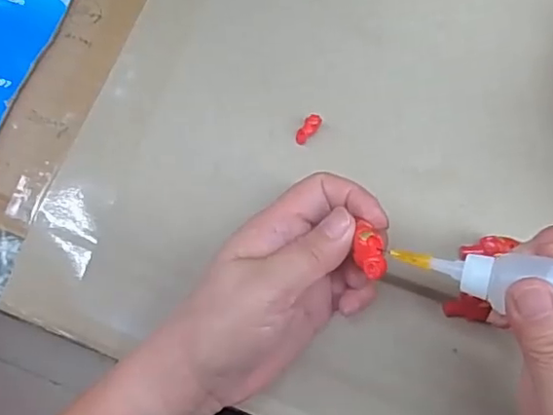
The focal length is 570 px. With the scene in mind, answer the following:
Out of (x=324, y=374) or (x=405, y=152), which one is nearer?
(x=324, y=374)

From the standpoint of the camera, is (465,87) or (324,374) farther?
(465,87)

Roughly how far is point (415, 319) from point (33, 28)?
0.277 metres

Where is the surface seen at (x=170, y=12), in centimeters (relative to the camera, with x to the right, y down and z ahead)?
(-6.5, -12.0, 34.3)

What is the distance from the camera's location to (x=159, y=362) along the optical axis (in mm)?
249

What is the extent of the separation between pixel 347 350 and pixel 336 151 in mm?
109

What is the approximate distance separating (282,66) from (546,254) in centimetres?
18.5

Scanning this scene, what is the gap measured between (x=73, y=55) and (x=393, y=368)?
0.837ft

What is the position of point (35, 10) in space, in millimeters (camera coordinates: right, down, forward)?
(-148, -121, 340)

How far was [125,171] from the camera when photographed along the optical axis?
1.031 ft

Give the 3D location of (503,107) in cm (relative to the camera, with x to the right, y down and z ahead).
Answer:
(13.6, -6.0, 33.8)

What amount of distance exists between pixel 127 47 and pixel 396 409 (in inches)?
9.95

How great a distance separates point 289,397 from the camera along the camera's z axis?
0.298m

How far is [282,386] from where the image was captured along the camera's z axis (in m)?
0.298

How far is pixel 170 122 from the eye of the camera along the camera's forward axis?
0.323m

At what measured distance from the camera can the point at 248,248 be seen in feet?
0.829

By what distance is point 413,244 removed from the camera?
1.034 ft

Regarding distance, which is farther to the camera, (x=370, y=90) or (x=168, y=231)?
(x=370, y=90)

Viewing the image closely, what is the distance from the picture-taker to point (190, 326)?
0.819ft

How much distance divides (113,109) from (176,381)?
0.162 m

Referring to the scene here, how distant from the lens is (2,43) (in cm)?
33.3
